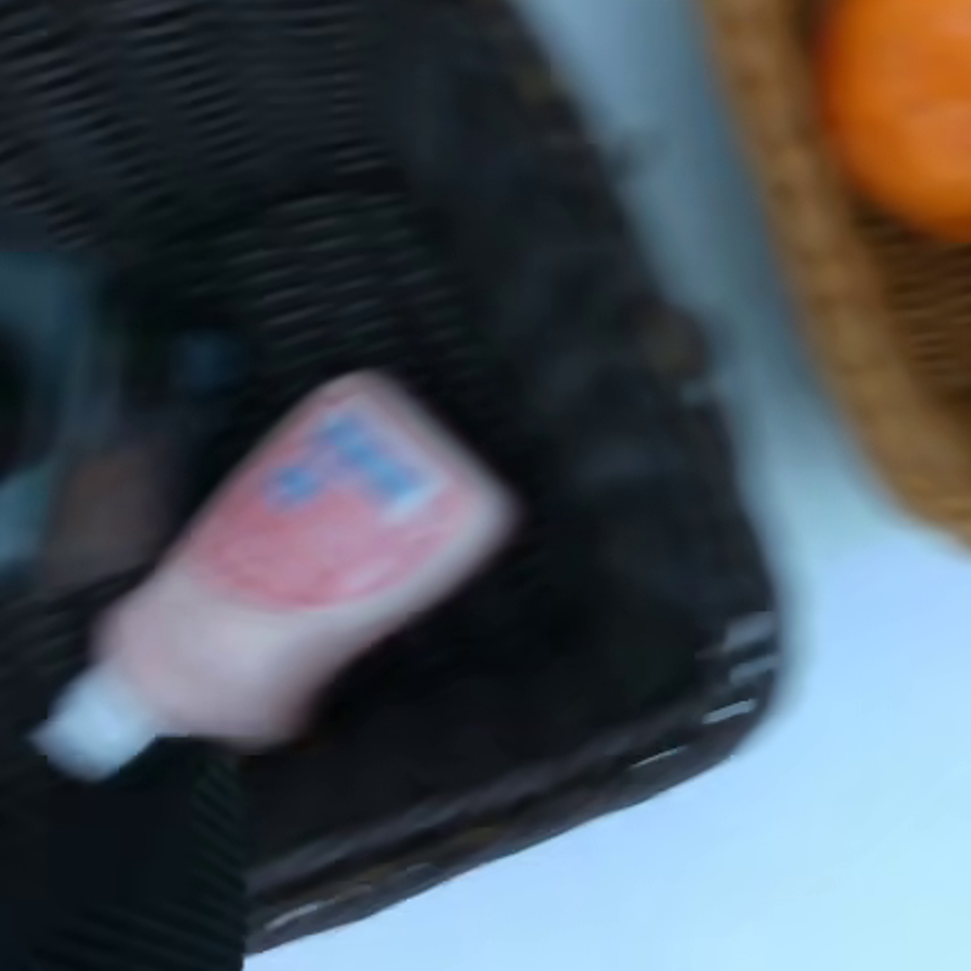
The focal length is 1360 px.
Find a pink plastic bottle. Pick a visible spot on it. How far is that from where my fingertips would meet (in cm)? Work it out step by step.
Where the fingertips would meet: pixel (672, 773), depth: about 12.4 cm
Pink plastic bottle: pixel (356, 520), depth: about 29.0 cm
Ahead = object depth - fingertip depth = 29.0 - 12.4 = 16.6 cm
Right of the fingertips: about -6.3 cm
Down from the fingertips: about -1.3 cm
Distance = sqrt(ahead^2 + right^2 + down^2) = sqrt(16.6^2 + (-6.3)^2 + (-1.3)^2) = 17.8 cm
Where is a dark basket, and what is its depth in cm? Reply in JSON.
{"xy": [270, 104], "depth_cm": 31.9}
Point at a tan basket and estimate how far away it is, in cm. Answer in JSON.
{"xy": [949, 380], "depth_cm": 35.7}
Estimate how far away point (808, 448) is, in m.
0.359
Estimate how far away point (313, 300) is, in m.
0.347
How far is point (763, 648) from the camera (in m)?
0.257
